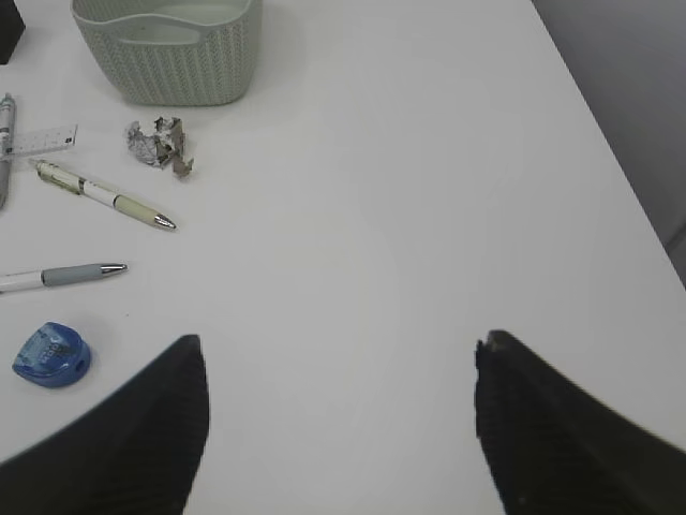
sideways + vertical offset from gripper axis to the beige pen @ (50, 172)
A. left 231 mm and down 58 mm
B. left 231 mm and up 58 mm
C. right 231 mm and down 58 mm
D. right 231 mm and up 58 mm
A. left 231 mm and down 58 mm

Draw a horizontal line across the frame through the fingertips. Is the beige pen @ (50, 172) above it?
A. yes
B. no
A. yes

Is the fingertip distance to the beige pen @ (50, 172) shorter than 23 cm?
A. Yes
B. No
B. No

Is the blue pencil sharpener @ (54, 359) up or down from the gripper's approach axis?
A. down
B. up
A. down

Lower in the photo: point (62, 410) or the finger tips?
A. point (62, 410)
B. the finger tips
A. point (62, 410)

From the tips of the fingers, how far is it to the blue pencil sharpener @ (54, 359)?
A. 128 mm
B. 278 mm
B. 278 mm

